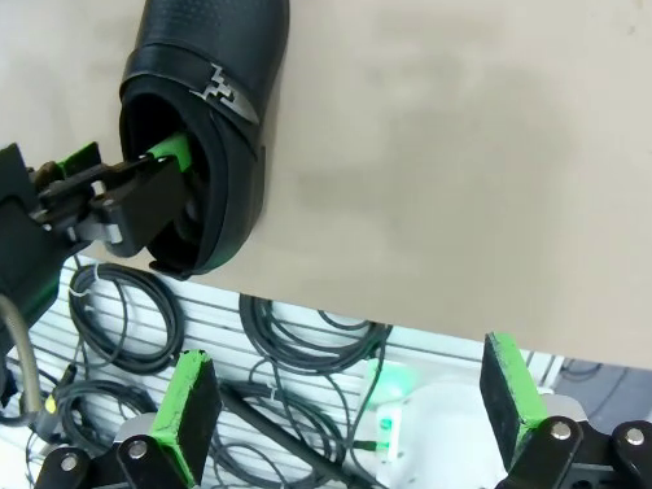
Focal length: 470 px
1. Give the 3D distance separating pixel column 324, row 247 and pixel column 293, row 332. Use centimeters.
Around 23.9 centimetres.
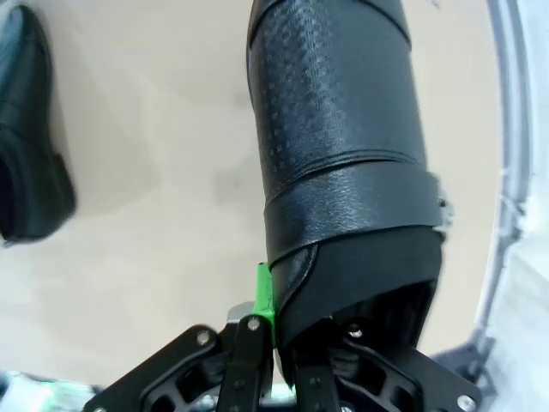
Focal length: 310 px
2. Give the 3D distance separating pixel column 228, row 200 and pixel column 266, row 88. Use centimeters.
Around 19.8 centimetres.
